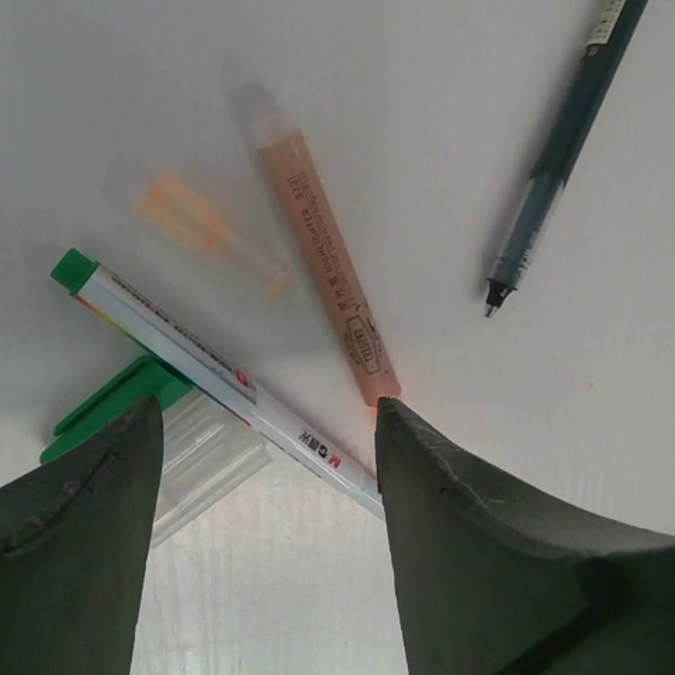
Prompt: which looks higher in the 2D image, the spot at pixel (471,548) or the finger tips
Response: the finger tips

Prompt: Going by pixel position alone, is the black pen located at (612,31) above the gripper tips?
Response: yes

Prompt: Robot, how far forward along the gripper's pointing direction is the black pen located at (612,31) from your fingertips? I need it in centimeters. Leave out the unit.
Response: 8.1

